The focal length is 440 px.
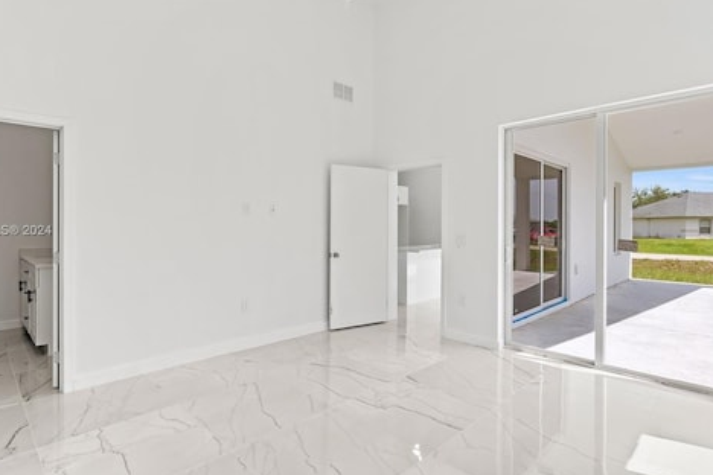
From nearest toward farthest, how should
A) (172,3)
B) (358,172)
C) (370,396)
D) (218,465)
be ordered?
(218,465) < (370,396) < (172,3) < (358,172)

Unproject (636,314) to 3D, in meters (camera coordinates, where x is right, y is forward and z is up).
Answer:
(2.41, 3.91, -0.66)

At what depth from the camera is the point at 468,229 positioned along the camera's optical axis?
474cm

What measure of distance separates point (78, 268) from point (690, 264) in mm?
4880

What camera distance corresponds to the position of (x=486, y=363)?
4154 mm

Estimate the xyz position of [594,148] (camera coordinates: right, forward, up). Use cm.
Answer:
(213, 401, 80)

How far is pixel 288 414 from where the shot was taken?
3015mm

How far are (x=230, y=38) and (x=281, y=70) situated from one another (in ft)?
2.03

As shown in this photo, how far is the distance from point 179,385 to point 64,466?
1.20m

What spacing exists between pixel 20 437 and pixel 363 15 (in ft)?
17.8

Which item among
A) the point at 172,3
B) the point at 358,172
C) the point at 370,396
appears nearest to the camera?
the point at 370,396

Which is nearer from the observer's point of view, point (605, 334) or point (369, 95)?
point (605, 334)

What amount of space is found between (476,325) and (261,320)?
227cm

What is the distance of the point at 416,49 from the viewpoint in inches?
204

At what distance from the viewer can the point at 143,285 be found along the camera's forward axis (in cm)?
381

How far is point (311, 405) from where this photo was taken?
3.17 m

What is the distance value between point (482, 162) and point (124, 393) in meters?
3.86

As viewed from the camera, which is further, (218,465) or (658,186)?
(658,186)

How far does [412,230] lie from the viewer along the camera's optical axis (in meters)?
8.68

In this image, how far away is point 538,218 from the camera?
4690mm

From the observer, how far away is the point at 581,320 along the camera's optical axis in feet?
14.3

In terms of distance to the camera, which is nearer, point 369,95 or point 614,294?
point 614,294

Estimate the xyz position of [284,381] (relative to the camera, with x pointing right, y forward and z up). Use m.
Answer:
(-0.60, 3.64, -1.18)
